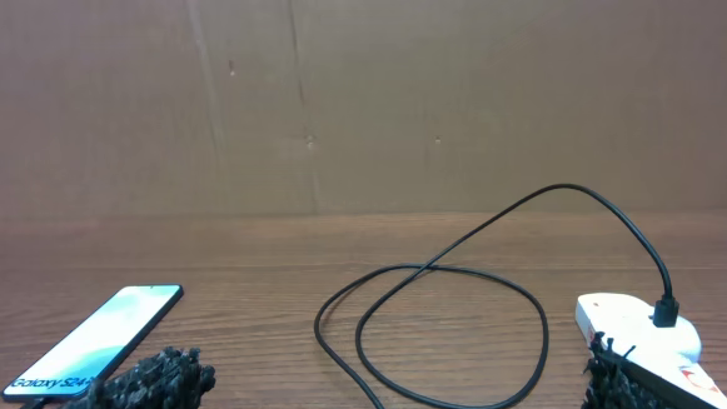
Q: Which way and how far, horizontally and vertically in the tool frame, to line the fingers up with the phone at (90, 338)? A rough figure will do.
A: left by 0.30m and down by 0.19m
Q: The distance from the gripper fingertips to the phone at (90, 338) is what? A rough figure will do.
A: 0.43m
